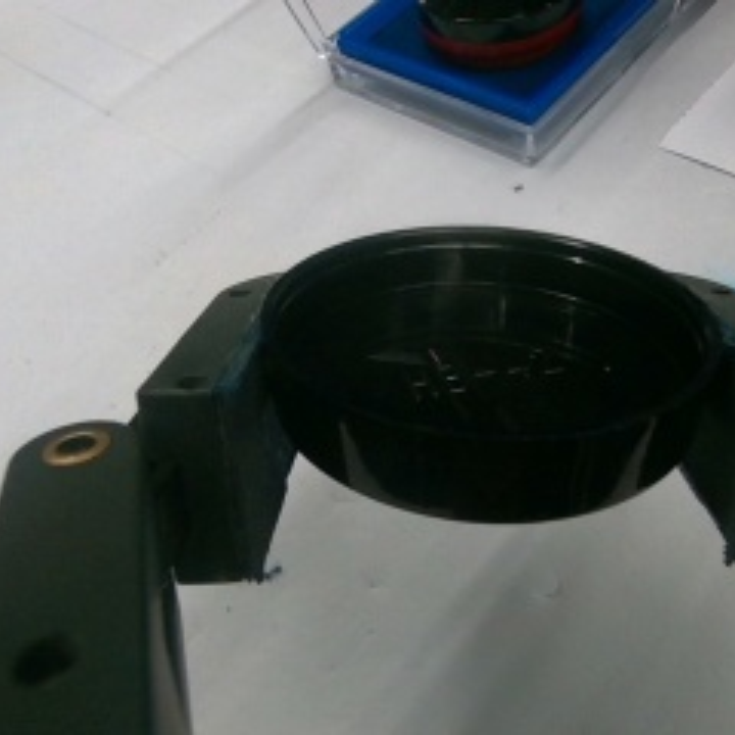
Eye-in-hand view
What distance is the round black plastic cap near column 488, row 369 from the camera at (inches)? 4.1 in
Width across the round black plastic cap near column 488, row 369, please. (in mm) 57 mm
